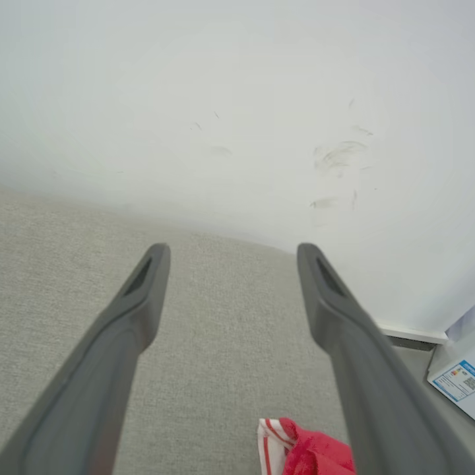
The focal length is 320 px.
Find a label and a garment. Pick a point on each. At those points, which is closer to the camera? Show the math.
Label: at (462, 380), depth: about 74.2 cm
Garment: at (298, 450), depth: about 22.7 cm
Depths: 22.7 < 74.2
Answer: garment
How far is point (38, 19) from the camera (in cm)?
41.7
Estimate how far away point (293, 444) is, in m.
0.245
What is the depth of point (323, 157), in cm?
54.5
